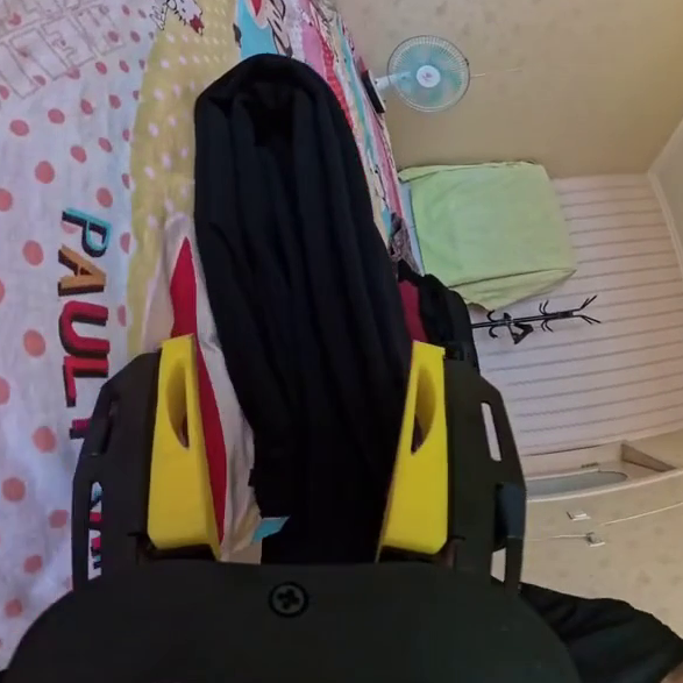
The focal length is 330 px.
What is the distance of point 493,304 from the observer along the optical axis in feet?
7.025

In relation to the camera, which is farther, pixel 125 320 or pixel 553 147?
pixel 553 147

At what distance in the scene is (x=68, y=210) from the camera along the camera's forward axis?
9.1cm

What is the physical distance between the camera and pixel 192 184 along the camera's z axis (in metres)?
0.156

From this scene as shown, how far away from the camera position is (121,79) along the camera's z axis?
0.112 m

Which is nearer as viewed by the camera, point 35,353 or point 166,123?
point 35,353

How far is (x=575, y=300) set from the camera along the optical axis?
214.5 centimetres

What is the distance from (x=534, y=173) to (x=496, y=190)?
36.1 centimetres

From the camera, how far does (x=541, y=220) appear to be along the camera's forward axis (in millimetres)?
1968

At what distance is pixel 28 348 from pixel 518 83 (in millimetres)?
2178

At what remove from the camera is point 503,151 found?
6.333 feet

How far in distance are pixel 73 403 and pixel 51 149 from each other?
0.100 metres

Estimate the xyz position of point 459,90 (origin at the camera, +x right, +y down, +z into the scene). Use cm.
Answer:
(52.9, -105.8, 112.0)

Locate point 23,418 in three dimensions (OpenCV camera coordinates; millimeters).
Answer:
(-98, 24, 69)

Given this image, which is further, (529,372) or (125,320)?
(529,372)

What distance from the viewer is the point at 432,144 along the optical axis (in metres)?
1.893

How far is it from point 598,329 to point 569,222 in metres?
0.844

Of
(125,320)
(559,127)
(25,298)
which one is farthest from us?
(559,127)

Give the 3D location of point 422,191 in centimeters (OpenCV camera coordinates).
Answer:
(57.8, -102.6, 210.8)

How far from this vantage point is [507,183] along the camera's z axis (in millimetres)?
2005

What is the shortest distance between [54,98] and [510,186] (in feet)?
8.273

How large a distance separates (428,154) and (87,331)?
93.41 inches

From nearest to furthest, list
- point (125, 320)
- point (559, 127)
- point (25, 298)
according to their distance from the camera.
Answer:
1. point (25, 298)
2. point (125, 320)
3. point (559, 127)
